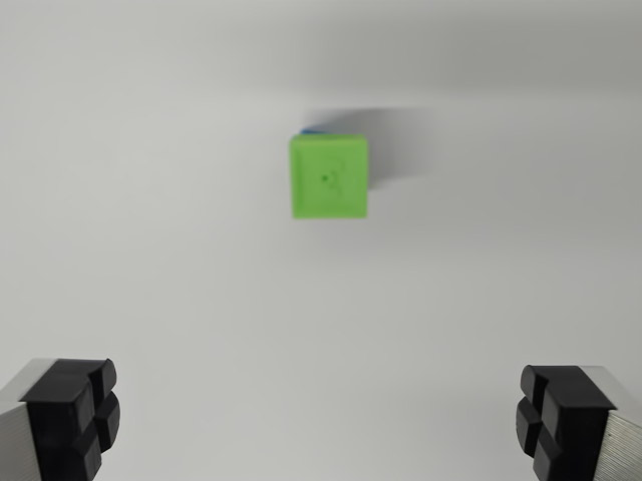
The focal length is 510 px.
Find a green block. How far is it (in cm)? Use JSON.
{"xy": [328, 164], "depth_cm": 35.3}
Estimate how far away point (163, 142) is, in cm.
45.1
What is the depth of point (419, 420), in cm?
53.0
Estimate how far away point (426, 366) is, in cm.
51.2
